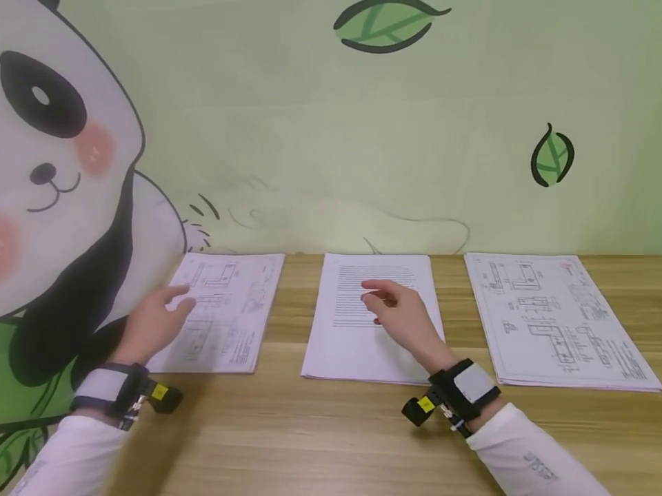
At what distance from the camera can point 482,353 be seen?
0.544 metres

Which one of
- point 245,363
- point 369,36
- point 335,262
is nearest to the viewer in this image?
point 369,36

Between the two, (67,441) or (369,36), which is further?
(369,36)

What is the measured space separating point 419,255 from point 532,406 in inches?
14.02

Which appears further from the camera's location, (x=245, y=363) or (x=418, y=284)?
(x=418, y=284)

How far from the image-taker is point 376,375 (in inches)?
20.42

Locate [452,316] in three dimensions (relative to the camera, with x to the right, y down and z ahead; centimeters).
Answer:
(23.4, 14.6, 67.7)

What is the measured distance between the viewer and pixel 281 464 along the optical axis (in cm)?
45.1

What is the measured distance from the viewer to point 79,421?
1.164 ft

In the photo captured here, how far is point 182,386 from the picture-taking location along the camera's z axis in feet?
1.779

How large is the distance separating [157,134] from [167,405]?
484 mm

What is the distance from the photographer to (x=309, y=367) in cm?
54.2

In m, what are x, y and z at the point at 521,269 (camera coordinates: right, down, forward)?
(0.366, 0.046, 0.675)

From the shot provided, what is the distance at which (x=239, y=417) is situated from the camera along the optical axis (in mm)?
499

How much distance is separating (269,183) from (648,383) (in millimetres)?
668

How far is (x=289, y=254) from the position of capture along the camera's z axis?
0.772m

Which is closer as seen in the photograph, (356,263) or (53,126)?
(53,126)

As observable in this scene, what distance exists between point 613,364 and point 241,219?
675mm

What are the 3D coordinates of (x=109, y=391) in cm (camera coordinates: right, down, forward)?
(-22.8, 16.5, 37.6)

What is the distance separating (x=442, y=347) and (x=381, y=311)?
86mm

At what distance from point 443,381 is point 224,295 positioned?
451 mm

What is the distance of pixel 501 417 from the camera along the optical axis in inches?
14.19

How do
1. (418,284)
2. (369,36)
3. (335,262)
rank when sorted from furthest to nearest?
(335,262) > (418,284) > (369,36)
